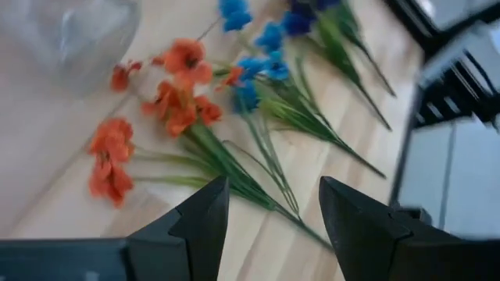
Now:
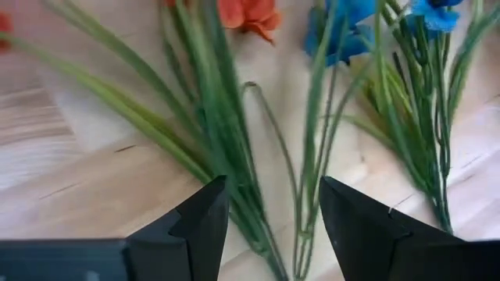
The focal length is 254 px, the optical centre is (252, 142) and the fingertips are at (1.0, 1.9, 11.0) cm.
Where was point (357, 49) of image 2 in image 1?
[257, 101]
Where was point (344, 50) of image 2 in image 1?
[253, 104]
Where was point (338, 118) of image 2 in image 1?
[267, 131]
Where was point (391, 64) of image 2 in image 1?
[274, 97]
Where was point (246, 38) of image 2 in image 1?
[211, 124]
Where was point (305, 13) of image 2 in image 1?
[229, 101]
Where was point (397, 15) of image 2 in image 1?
[264, 77]
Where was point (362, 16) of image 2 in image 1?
[251, 90]
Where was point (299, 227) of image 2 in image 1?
[281, 188]
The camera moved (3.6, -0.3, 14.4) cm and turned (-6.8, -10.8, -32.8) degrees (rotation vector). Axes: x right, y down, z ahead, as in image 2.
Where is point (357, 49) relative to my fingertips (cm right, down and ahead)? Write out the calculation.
Match in image 1: (257, 101)
Lens distortion: small
Without the rotation = (257, 101) rotated by (6.8, 10.8, 32.8) degrees = (335, 93)
Shift in y = 93 − 49 = 44 px
Pixels from centre = 93 − 142 = -49 px
Depth = (focal length × move down − pixels from centre × move ahead) / shift = (254 × (-0.3) − (-49) × 14.4) / 44 = (-76.2 − (-705.6)) / 44 = 629.4 / 44 = 14.3 cm
Right of the camera = (x − centre x) × depth / focal length = (357 − 252) × 14.3 / 254 = 5.9 cm
Down from the camera = (y − centre y) × depth / focal length = (49 − 142) × 14.3 / 254 = -5.2 cm
Offset = (right, down, depth) − fingertips = (5.9, -5.2, 14.3) − (1.0, 1.9, 11.0) = (4.9, -7.1, 3.3) cm
Would the fingertips close on that exact spot? no
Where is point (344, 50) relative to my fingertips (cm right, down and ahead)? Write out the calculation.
Match in image 1: (253, 104)
Lens distortion: small
Without the rotation = (253, 104) rotated by (6.8, 10.8, 32.8) degrees = (330, 93)
Shift in y = 93 − 50 = 43 px
Pixels from centre = 93 − 142 = -49 px
Depth = (focal length × move down − pixels from centre × move ahead) / shift = (254 × (-0.3) − (-49) × 14.4) / 43 = (-76.2 − (-705.6)) / 43 = 629.4 / 43 = 14.6 cm
Right of the camera = (x − centre x) × depth / focal length = (344 − 252) × 14.6 / 254 = 5.3 cm
Down from the camera = (y − centre y) × depth / focal length = (50 − 142) × 14.6 / 254 = -5.3 cm
Offset = (right, down, depth) − fingertips = (5.3, -5.3, 14.6) − (1.0, 1.9, 11.0) = (4.3, -7.2, 3.6) cm
Would the fingertips close on that exact spot? no
